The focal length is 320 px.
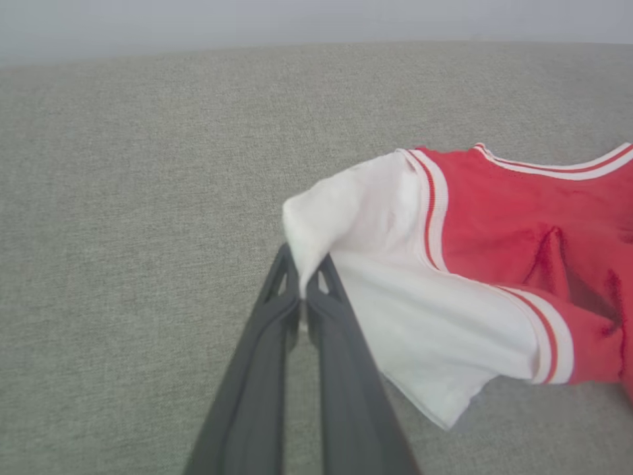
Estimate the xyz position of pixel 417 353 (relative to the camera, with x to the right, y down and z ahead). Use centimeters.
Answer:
(4.0, 4.6, 12.8)

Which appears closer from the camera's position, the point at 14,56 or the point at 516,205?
the point at 516,205

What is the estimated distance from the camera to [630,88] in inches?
12.45

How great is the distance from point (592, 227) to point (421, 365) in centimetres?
14.8

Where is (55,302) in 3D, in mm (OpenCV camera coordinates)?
(-138, 35, 169)

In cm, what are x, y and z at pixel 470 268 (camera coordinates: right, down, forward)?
(8.7, 1.8, 18.2)

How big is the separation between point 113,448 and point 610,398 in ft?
0.84

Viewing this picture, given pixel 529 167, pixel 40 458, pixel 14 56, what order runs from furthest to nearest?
pixel 14 56
pixel 529 167
pixel 40 458

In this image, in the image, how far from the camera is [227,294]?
177mm

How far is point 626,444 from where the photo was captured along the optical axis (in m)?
0.16

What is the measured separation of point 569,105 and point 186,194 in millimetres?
340

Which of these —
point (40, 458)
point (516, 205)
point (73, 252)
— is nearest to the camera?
point (40, 458)

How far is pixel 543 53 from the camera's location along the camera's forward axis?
340 millimetres

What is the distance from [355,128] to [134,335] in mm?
198

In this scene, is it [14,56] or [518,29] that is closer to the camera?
[14,56]

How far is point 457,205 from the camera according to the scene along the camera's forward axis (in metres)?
0.20

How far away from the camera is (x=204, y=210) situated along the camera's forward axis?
20.1 cm

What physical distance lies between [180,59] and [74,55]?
0.24 m

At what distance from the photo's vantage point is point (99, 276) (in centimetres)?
17.7

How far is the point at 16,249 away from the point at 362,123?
24.0 cm

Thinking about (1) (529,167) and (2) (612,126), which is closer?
(1) (529,167)

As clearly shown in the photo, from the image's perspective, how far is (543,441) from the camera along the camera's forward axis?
0.16 m

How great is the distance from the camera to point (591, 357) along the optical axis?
141 millimetres
